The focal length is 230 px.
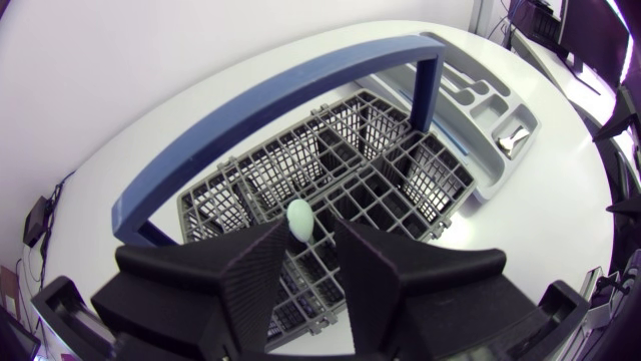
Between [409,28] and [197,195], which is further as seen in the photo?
[409,28]

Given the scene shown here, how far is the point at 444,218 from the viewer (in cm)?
13.7

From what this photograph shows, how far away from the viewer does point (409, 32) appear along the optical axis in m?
0.549

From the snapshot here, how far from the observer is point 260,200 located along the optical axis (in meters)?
0.168

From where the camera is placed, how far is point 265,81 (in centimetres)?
8.5

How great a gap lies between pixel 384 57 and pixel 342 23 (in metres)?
0.644

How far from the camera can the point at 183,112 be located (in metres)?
0.452

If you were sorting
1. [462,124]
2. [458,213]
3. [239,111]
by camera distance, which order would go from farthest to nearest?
[462,124]
[458,213]
[239,111]

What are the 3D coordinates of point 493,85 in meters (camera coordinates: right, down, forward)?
(0.388, -0.165, 0.347)

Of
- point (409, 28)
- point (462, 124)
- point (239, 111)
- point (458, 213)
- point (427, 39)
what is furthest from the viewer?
point (409, 28)

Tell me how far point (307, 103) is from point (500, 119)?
34.7 centimetres

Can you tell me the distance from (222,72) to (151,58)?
7.80 inches

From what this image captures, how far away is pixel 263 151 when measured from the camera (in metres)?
0.194

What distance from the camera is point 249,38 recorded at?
1.704ft

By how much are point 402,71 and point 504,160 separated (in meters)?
0.237

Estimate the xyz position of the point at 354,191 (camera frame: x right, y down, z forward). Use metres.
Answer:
(0.031, 0.020, 0.161)

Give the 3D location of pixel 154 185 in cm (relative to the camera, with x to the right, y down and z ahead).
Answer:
(-5.9, 0.8, 7.1)

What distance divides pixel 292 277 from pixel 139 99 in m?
0.606

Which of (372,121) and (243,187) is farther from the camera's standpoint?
(372,121)

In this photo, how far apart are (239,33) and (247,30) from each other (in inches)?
0.88

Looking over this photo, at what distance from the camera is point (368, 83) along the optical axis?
36.7 centimetres

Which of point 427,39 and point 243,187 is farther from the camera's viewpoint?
point 243,187

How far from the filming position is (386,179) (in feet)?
0.528
